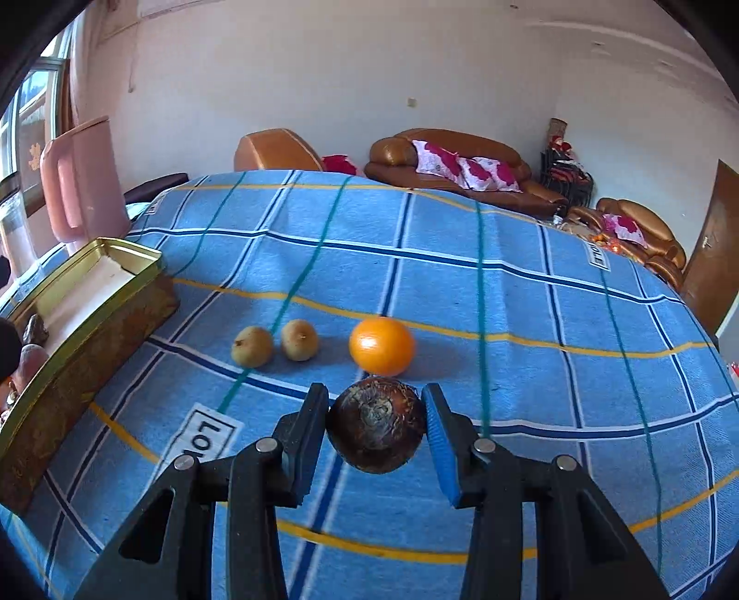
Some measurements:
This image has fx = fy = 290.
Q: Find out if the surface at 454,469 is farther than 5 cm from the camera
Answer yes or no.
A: Yes
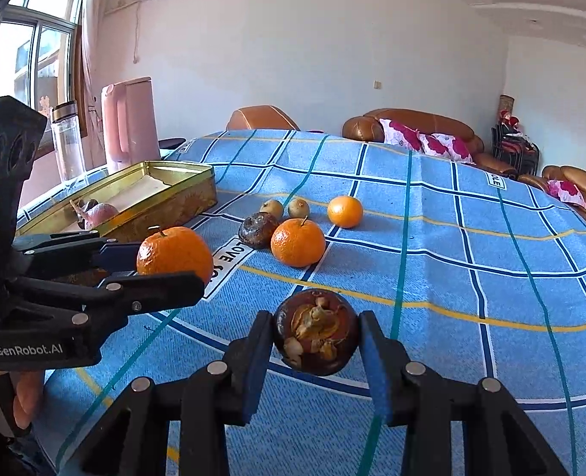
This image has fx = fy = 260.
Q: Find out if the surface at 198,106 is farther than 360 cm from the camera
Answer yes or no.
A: No
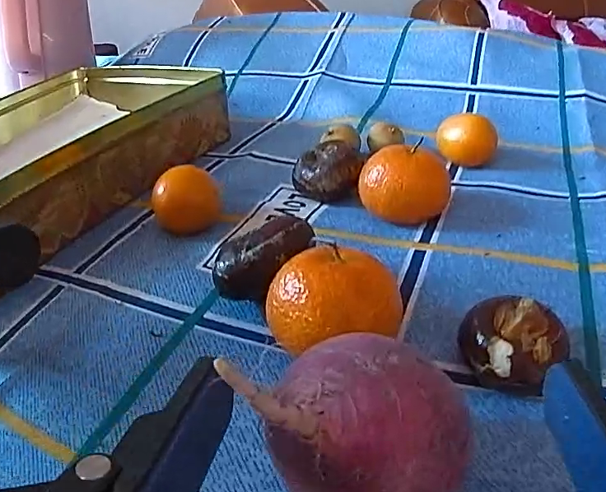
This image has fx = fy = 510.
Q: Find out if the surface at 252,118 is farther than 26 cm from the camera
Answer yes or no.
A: Yes
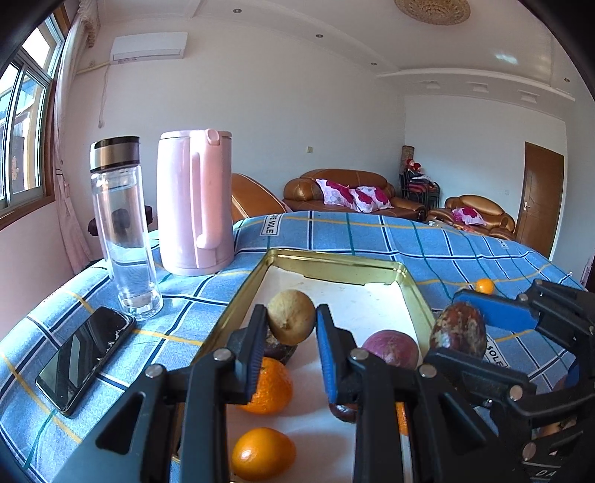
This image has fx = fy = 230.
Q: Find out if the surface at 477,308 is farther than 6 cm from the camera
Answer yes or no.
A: Yes
